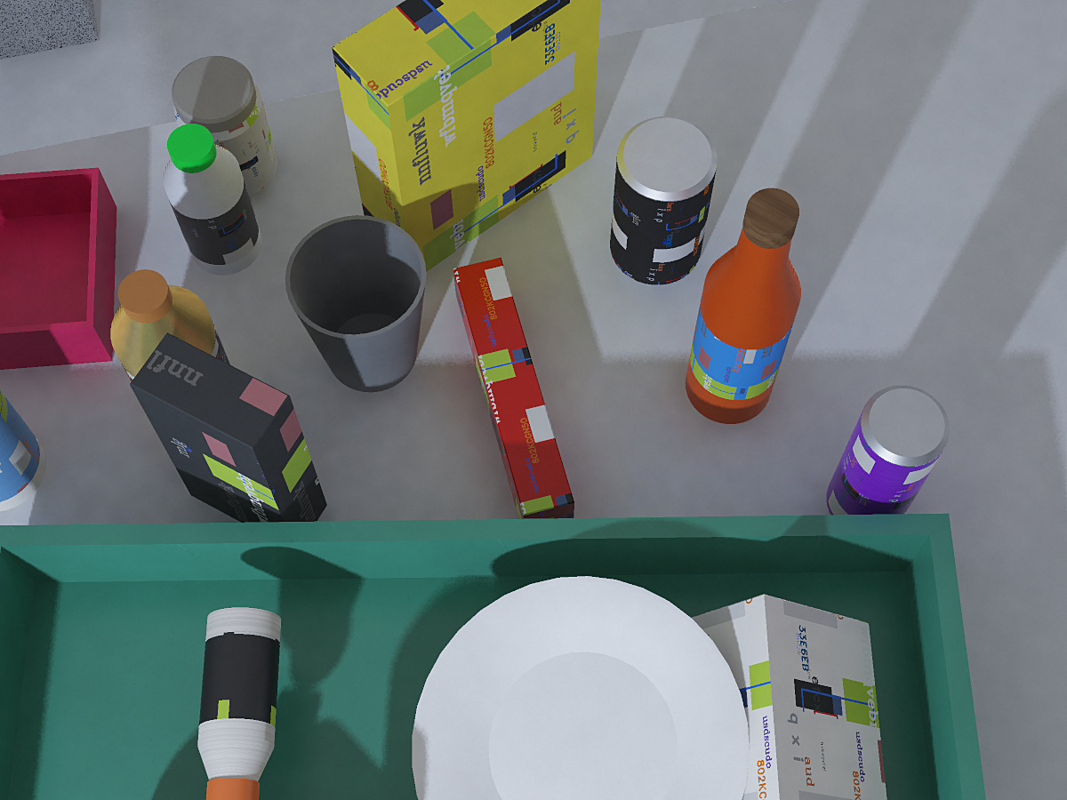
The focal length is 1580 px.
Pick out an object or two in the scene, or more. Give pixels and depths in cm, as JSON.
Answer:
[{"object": "bottle", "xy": [211, 202], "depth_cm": 105.5}]

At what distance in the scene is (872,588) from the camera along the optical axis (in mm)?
1036

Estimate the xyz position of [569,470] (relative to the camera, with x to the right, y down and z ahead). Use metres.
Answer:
(0.024, 0.048, 1.075)

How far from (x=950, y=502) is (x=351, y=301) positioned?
1.418 ft

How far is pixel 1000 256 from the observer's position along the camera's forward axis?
1.14 metres

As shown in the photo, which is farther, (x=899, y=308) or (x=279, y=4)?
(x=279, y=4)

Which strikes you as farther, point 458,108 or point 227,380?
point 458,108

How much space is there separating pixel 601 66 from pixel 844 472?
0.40m

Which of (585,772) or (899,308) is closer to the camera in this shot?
(585,772)

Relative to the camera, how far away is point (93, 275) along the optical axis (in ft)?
3.54

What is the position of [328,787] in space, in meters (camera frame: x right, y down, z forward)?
(-0.128, 0.241, 0.983)

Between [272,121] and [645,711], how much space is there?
1.780 feet

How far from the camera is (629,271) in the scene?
112.4 cm

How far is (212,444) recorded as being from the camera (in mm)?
926

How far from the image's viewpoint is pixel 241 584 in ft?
3.41

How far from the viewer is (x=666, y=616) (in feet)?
3.05

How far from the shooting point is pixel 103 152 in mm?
1183

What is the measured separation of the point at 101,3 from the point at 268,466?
153.6cm
